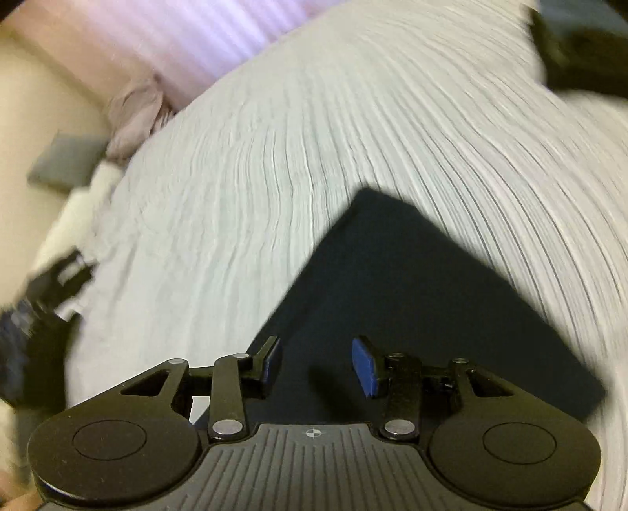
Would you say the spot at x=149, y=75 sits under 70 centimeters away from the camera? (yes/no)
No
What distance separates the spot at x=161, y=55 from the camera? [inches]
49.4 inches
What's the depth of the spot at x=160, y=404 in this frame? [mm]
60 millimeters
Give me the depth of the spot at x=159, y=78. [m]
1.394 meters
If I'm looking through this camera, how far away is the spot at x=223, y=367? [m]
0.090 meters
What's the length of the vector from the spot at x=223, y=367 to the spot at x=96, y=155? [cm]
187.0 centimeters
